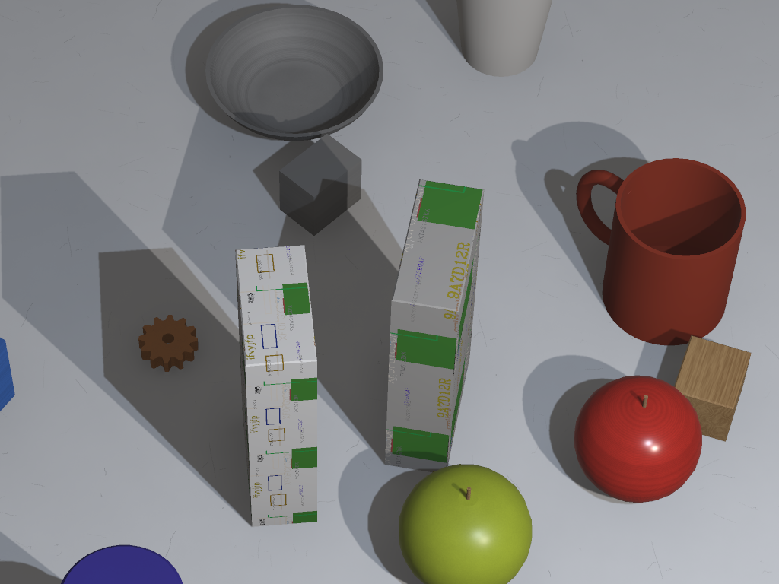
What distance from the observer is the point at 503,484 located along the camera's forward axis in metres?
1.44

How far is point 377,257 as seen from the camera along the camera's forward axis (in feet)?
5.33

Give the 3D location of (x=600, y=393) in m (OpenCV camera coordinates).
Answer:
(0.130, 0.063, 1.487)

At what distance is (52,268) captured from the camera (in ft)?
5.29

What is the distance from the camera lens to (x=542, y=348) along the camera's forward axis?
1583 mm

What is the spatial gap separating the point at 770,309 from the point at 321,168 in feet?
1.03

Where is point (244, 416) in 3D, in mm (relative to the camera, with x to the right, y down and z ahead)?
(-89, 77, 1484)

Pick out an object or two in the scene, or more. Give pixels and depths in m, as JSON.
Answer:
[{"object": "box", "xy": [432, 325], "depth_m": 1.397}, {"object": "mug", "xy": [673, 225], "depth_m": 1.612}]

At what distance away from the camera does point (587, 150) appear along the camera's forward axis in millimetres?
1686

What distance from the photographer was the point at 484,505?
1.42 metres

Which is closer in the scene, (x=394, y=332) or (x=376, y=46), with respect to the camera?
(x=394, y=332)

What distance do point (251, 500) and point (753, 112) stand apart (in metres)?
0.49

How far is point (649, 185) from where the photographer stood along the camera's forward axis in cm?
157.4

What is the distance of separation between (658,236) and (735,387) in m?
0.15

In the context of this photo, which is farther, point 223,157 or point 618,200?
point 223,157

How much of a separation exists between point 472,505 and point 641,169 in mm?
270

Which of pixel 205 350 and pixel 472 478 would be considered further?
pixel 205 350

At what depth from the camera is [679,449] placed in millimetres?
1466
